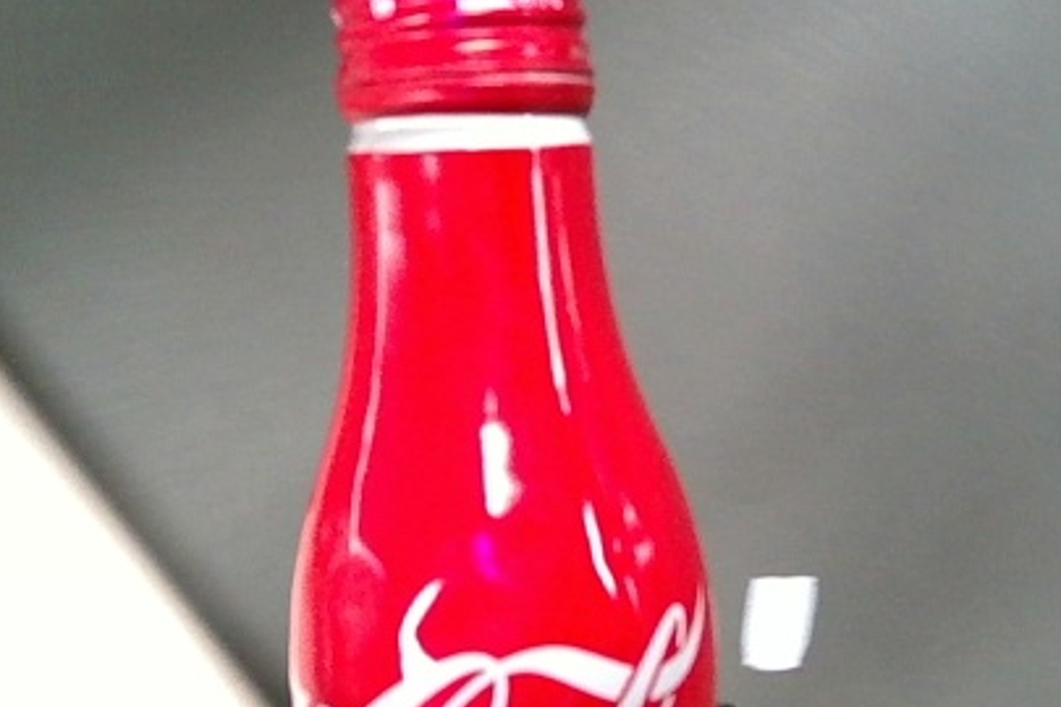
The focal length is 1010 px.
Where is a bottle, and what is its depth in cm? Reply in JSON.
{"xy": [504, 640], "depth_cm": 9.7}
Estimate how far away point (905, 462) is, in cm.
31.0
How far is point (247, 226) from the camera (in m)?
0.294
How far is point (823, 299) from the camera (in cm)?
30.5
